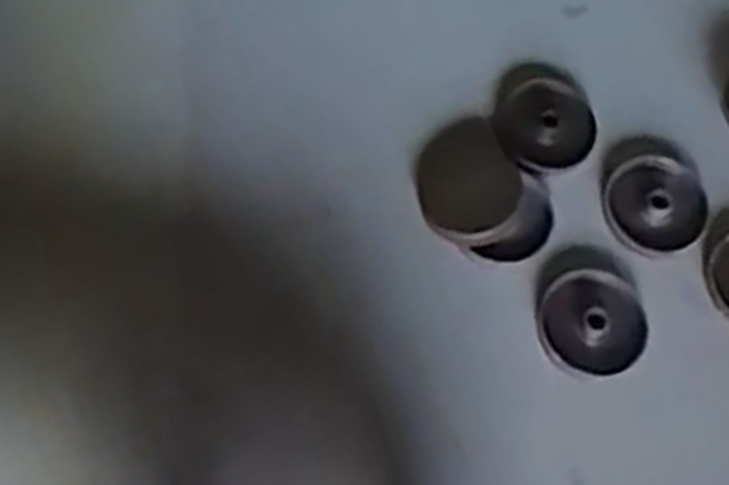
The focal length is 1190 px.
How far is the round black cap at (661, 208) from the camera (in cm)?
38.0
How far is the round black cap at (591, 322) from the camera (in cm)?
36.1
